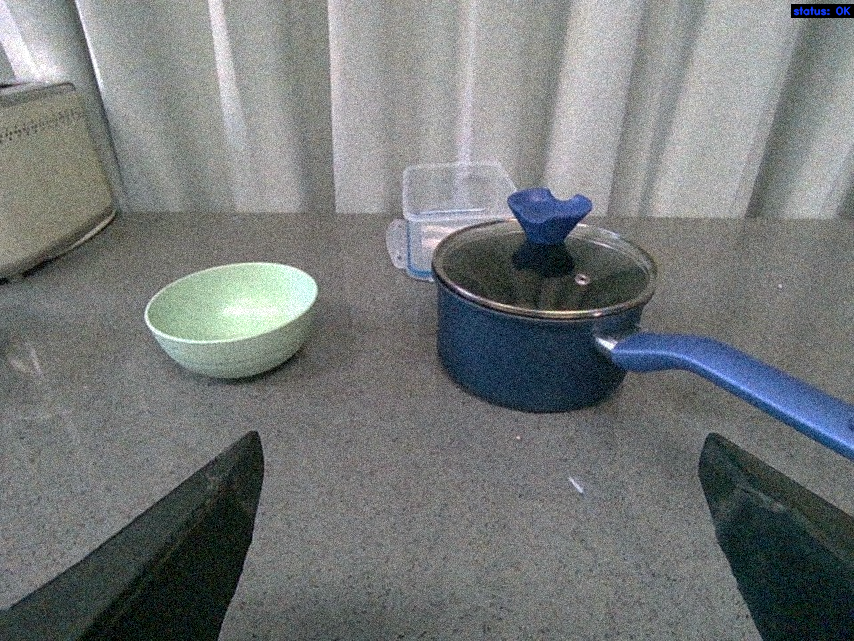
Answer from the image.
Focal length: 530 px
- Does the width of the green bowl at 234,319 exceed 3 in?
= Yes.
